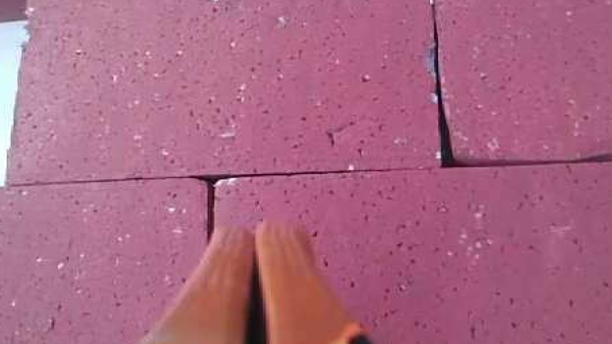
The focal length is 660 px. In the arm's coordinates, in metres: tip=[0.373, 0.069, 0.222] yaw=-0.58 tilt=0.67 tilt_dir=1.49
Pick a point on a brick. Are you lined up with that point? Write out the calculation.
Brick: at (527, 290)
Going straight down, the gripper lands at: (401, 260)
Offset right in the picture: about 0.051 m
Offset up in the picture: about -0.011 m
Picture right, in the arm's axes = (cos(yaw), sin(yaw)) = (cos(-0.58), sin(-0.58)) = (0.836, -0.548)
Picture up, in the arm's axes = (-sin(yaw), cos(yaw)) = (0.548, 0.836)
Move = offset right * picture right + offset up * picture up = 0.051 * (0.836, -0.548) + (-0.011) * (0.548, 0.836) = (0.037, -0.037) m
New position = tip + move = (0.373, 0.069) + (0.037, -0.037) = (0.410, 0.032) m
Length of the move = sqrt(0.037^2 + (-0.037)^2) = 0.052 m
Lined up (within 0.02 m)? 0.052 >= 0.02, so no
